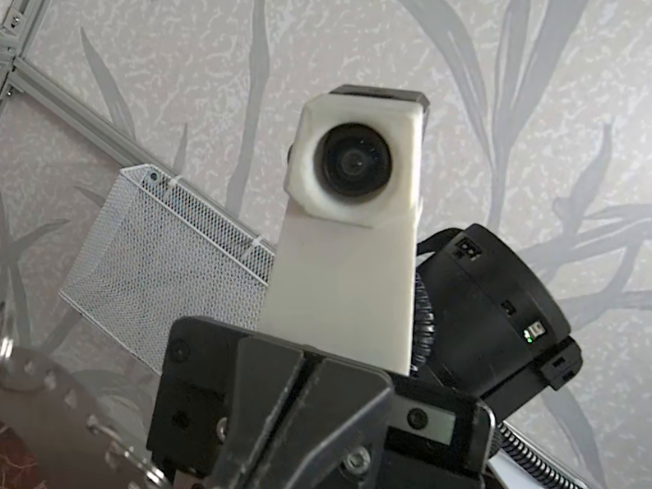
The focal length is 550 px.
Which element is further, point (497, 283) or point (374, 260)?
point (497, 283)

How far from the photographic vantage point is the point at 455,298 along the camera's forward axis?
24.9cm

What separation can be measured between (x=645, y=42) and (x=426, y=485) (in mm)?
618

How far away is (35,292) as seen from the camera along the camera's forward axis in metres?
0.760

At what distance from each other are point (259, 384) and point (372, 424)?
0.031 m

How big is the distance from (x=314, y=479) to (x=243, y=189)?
23.93 inches

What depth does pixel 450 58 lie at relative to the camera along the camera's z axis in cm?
67.7

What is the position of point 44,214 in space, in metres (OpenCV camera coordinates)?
(-0.409, -0.042, 0.737)

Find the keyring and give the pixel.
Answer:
[1,347]

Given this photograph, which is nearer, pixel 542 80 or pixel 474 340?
pixel 474 340

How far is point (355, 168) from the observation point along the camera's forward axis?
0.168 m

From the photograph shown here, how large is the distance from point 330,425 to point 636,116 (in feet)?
2.095

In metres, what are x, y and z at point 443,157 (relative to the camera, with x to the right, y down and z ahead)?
(0.123, -0.092, 0.696)

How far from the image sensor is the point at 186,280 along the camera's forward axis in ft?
2.379

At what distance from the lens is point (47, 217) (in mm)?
739

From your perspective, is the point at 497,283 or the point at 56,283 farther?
the point at 56,283

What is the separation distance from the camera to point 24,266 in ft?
2.473

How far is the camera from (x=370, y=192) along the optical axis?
16.9cm

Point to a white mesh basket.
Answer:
(161, 273)
